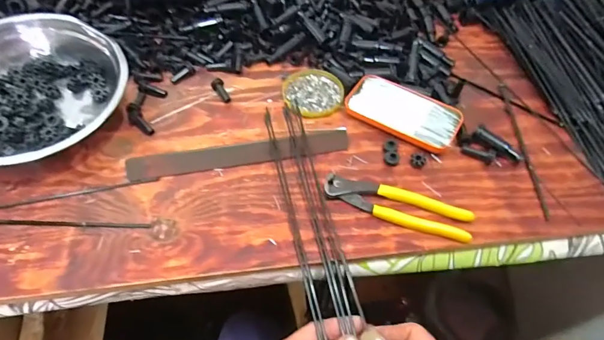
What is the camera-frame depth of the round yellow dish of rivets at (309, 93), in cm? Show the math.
Edges: (281, 93), (344, 93)
True size parallel to the image plane ≈ 8.9 cm
Size in the image = 344 - 281 = 63 px
Focal length ≈ 380 px
Distance from the camera = focal length × true size / size in the image = 380 × 8.9 / 63 = 53.7 cm
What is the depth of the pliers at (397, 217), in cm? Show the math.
Edges: (323, 187), (470, 233)
True size parallel to the image plane ≈ 17.4 cm
Size in the image = √((470 - 323)² + (233 - 187)²) = 154 px
Distance from the camera = focal length × true size / size in the image = 380 × 17.4 / 154 = 42.9 cm
